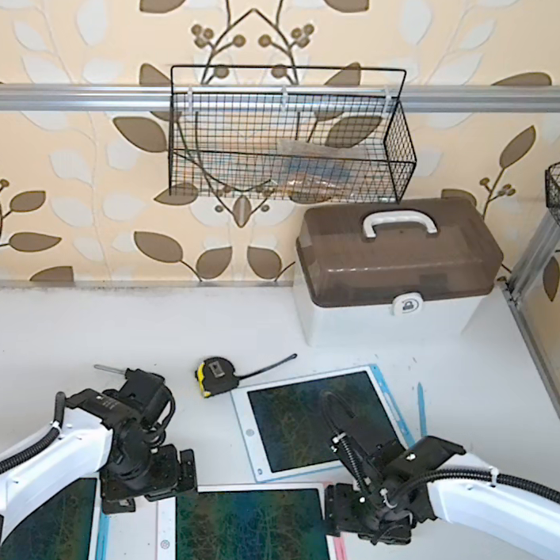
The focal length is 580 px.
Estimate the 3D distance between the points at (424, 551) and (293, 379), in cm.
36.1
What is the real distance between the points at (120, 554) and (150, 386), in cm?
31.4
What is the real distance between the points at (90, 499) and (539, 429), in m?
0.778
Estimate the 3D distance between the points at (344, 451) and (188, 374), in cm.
42.9
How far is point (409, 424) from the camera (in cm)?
101.8
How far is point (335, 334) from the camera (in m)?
1.101
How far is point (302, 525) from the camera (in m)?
0.904
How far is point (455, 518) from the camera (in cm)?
59.0
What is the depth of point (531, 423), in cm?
102.3
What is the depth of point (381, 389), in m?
1.061
